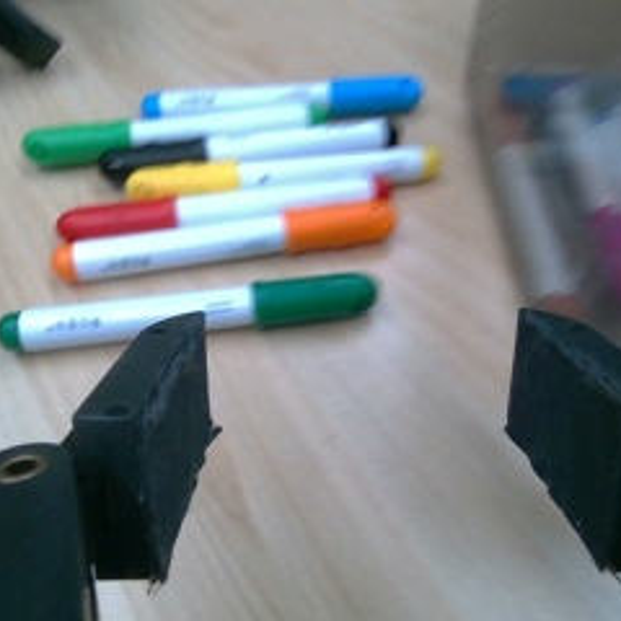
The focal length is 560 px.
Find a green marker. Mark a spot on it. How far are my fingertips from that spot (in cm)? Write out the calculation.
Where the fingertips would meet: at (359, 343), depth ≈ 11.2 cm
Green marker: at (65, 146), depth ≈ 24.2 cm
Ahead = object depth - fingertip depth = 24.2 - 11.2 = 13.0 cm
Right of the fingertips ≈ -11.6 cm
Down from the fingertips ≈ -7.8 cm
Straight-line distance = sqrt(ahead^2 + right^2 + down^2) = sqrt(13.0^2 + (-11.6)^2 + (-7.8)^2) = 19.1 cm
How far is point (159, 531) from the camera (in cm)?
7.4
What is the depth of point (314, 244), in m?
0.22
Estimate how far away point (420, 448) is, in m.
0.19
